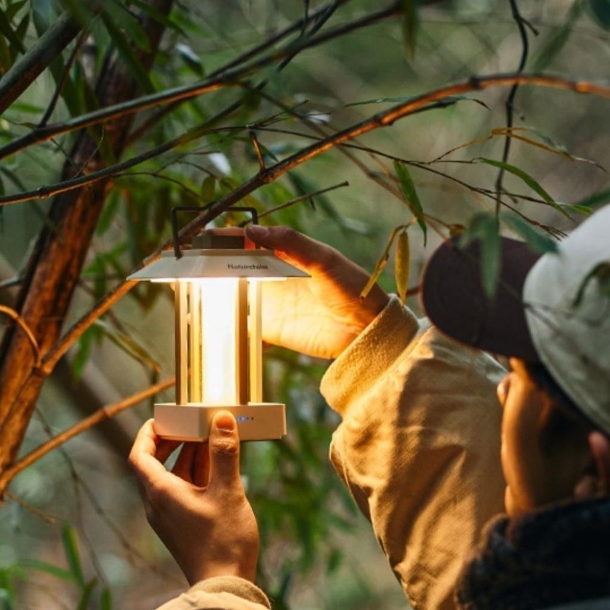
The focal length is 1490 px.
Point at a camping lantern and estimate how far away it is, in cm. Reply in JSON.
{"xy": [218, 334], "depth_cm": 111.0}
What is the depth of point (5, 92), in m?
0.98
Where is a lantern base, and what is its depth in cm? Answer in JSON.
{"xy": [203, 417], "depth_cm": 106.9}
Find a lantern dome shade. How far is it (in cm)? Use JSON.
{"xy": [218, 265], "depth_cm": 103.5}
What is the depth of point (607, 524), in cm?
88.5
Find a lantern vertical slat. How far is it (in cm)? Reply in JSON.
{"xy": [241, 342], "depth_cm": 110.6}
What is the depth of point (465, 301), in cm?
96.0
